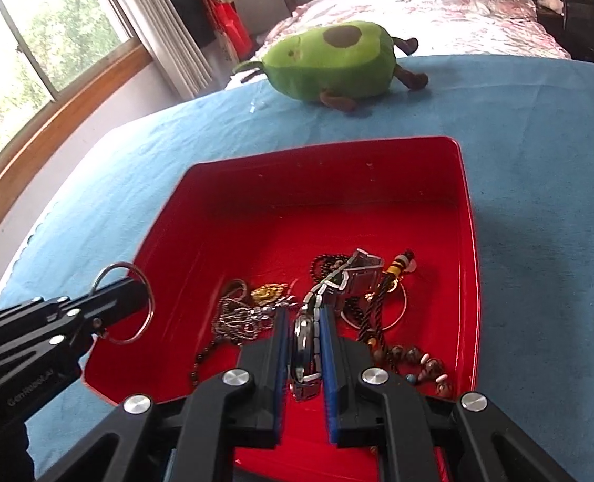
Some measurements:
Could you estimate how far the green avocado plush at (x=335, y=64) is from the camera? Report lengths in metres. Number only. -> 0.359
Could you estimate how far point (x=186, y=83) is from the camera? Report lengths in metres. Number only. -> 1.776
Could you estimate how far the metal watch at (x=306, y=358) is from the camera? Report lengths in metres. Number only. -> 0.106
Could you estimate how far the red tray at (x=304, y=200) is from the camera? Report lengths in metres. Number only. -> 0.306
